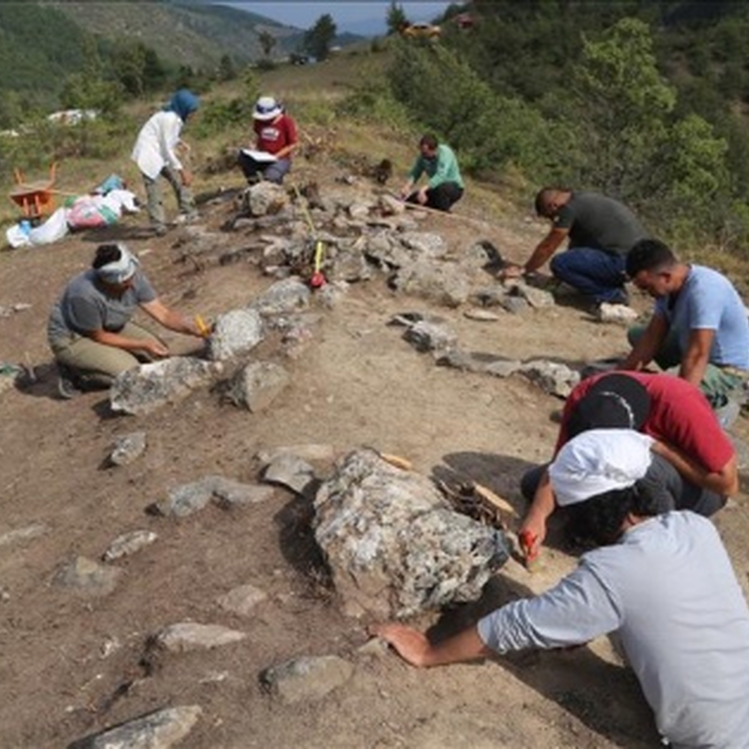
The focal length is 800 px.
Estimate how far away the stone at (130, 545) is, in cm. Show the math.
Endpoints: (101, 558), (157, 534)
Real size ≈ 33.8 cm
Size in the image = √((157 - 101)² + (558 - 534)²) = 61 px
Depth = focal length · real size / size in the image = 800 · 33.8 / 61 = 443.3 cm
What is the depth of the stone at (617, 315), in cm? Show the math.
Endpoints: (596, 312), (638, 315)
Real size ≈ 38.7 cm
Size in the image = √((638 - 596)² + (315 - 312)²) = 42 px
Depth = focal length · real size / size in the image = 800 · 38.7 / 42 = 737.1 cm
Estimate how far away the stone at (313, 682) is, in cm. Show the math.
Endpoints: (262, 681), (353, 667)
Real size ≈ 36.9 cm
Size in the image = √((353 - 262)² + (681 - 667)²) = 92 px
Depth = focal length · real size / size in the image = 800 · 36.9 / 92 = 320.9 cm
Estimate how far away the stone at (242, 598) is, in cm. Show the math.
Endpoints: (223, 611), (260, 588)
Real size ≈ 20.9 cm
Size in the image = √((260 - 223)² + (611 - 588)²) = 44 px
Depth = focal length · real size / size in the image = 800 · 20.9 / 44 = 380.0 cm
